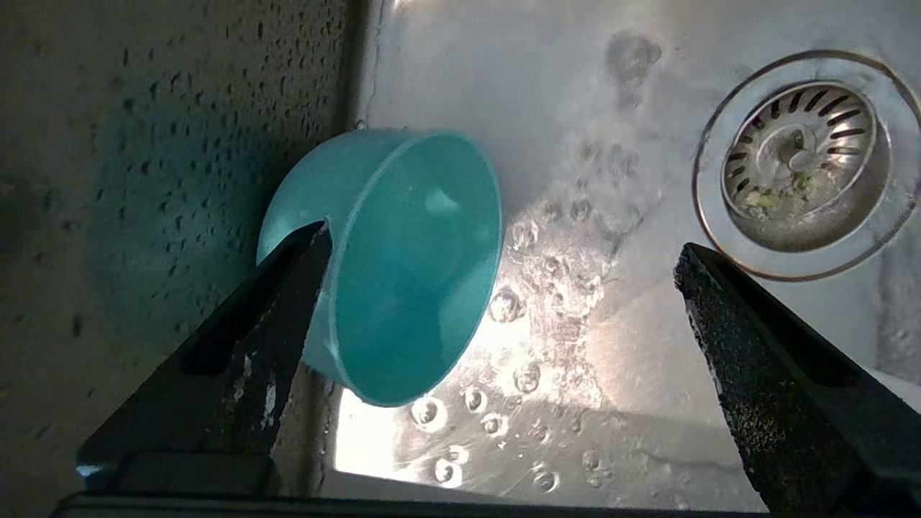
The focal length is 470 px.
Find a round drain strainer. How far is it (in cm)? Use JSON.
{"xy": [801, 152], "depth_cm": 24.9}
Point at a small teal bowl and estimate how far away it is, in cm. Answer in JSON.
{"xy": [398, 185], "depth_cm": 23.1}
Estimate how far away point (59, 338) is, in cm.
10.1
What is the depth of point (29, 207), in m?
0.090
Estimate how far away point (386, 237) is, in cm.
23.9
